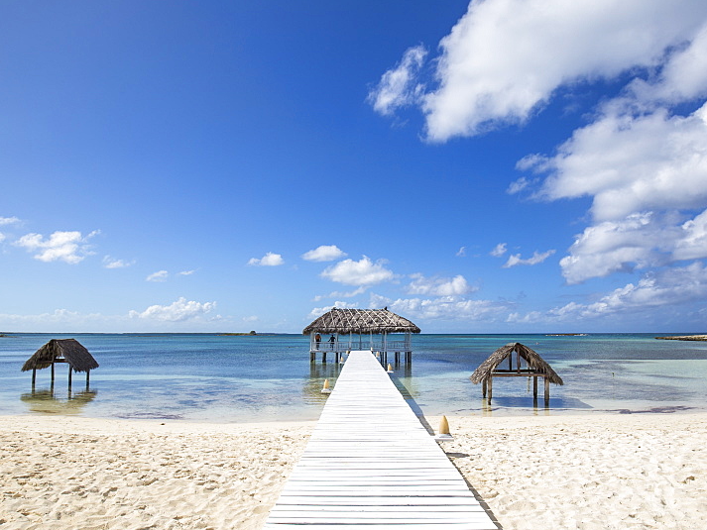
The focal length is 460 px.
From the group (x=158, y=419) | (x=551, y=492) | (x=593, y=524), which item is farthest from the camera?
(x=158, y=419)

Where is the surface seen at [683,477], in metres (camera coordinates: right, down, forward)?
(4.87, 3.16, 6.31)

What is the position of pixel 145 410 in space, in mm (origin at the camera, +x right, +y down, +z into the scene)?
(-6610, 4748, 15346)

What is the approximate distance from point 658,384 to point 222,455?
2108 cm

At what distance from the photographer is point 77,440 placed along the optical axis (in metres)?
9.51

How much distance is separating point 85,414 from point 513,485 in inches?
528

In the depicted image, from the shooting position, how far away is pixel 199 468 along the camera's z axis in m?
7.54

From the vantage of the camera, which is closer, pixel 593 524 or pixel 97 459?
pixel 593 524

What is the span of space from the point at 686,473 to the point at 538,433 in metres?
3.56

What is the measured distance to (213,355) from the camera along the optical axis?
48109 mm

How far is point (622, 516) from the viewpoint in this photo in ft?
17.1

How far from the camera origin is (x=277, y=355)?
46560mm

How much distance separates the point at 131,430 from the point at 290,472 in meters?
5.78

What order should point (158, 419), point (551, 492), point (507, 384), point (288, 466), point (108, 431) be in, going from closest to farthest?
point (551, 492) < point (288, 466) < point (108, 431) < point (158, 419) < point (507, 384)

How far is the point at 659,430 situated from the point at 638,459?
3.29m

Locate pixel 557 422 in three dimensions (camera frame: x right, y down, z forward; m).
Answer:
(5.48, 4.25, 11.79)

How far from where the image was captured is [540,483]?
6.39 metres

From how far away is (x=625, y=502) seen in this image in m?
5.60

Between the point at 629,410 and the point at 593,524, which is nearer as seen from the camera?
the point at 593,524

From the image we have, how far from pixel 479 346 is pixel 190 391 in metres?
57.0

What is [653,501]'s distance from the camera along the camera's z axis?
5.59 meters

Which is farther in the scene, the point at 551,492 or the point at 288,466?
the point at 288,466

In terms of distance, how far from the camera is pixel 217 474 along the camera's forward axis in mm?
7220
